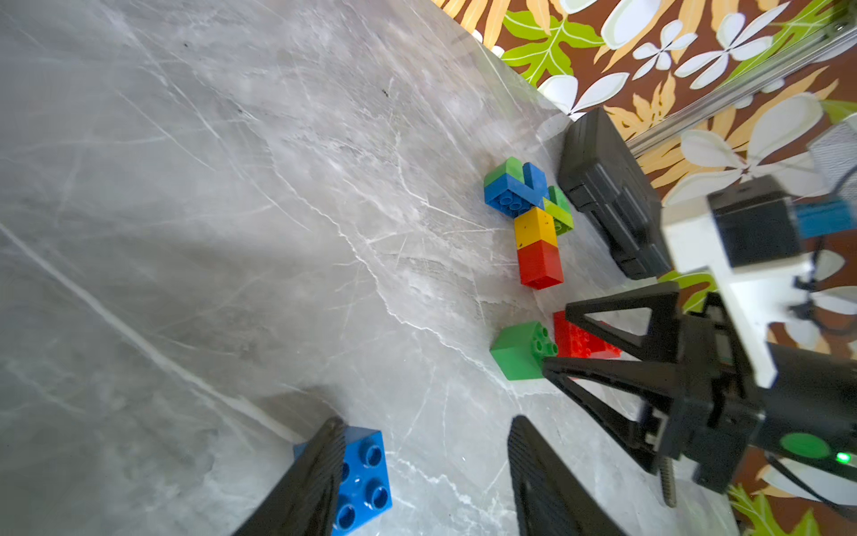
Query: Quick one: is the green brick at pixel <522, 347> closer to the lens than the blue brick at pixel <364, 488>, or farther?
A) farther
B) closer
Result: A
Query: Determine whether the yellow brick at pixel <534, 224> must be displaced right or left in the image frame to align with the gripper.
A) right
B) left
Result: B
Query: With the blue brick at pixel <364, 488> as the destination, does the yellow brick at pixel <534, 224> travel closer to the camera or farther from the camera?
A) farther
B) closer
Result: B
Query: For lining up with the blue brick at pixel <364, 488>, which lateral direction is correct for the gripper?
A) left
B) right
Result: A
Query: Tell me whether the green brick at pixel <522, 347> is left or right of the blue brick at pixel <364, 488> in the image.
A) right
B) left
Result: A
Query: From the blue brick at pixel <364, 488>, which vertical direction in the image leads to the green brick at pixel <522, 347>? Select up or down.
A) down
B) up
Result: B
